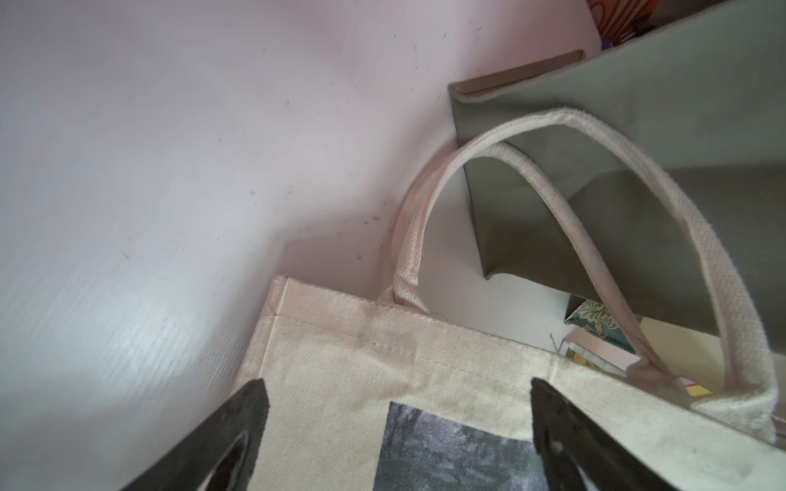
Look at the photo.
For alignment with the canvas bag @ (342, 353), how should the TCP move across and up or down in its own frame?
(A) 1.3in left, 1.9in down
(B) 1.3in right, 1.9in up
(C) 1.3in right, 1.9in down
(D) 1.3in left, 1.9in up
A
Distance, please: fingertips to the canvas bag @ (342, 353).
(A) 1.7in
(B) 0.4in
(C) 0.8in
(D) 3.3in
D
